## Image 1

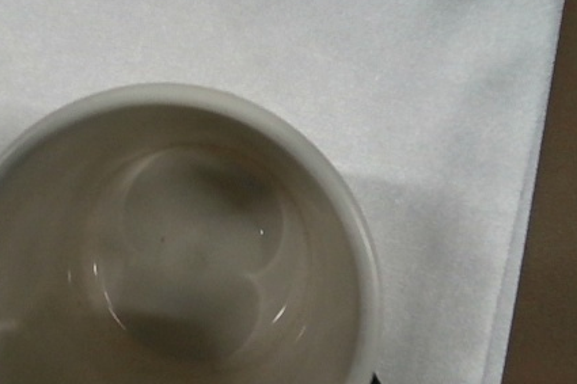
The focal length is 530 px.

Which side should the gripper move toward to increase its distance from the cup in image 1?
right
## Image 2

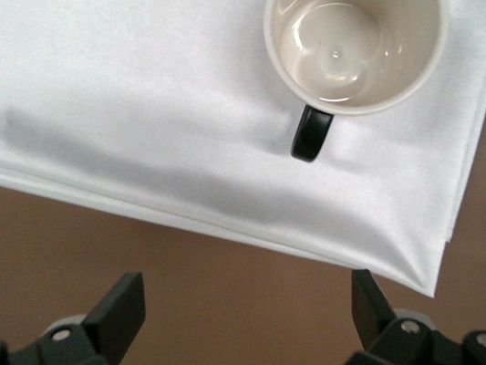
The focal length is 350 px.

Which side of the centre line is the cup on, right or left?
right
